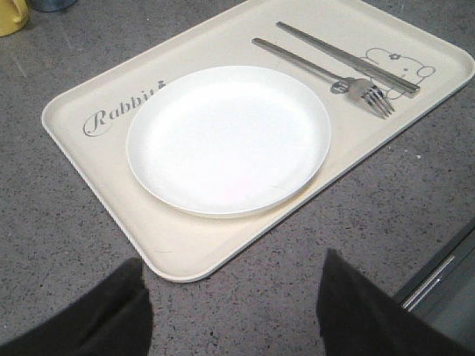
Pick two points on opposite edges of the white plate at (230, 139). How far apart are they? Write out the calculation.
Real size: about 18.1 cm
Opposite edges: (127, 141), (329, 141)
Apparent size = 329 - 127 = 202 px
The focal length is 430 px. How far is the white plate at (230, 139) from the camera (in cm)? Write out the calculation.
Depth = focal length * real size / apparent size = 430 * 18.1 / 202 = 38.5 cm
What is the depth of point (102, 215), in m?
0.366
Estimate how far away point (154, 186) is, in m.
0.367
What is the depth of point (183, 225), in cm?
35.0
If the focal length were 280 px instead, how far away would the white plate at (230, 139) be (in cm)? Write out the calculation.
Depth = focal length * real size / apparent size = 280 * 18.1 / 202 = 25.1 cm
